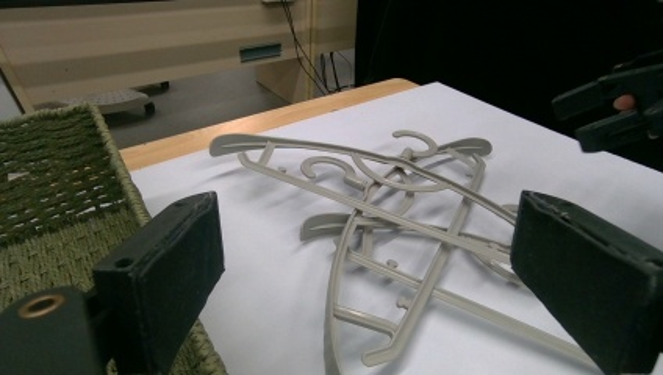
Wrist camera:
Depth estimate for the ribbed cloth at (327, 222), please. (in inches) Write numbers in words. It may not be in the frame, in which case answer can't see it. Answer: can't see it
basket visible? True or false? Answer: True.
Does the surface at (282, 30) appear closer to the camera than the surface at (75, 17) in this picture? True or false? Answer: False.
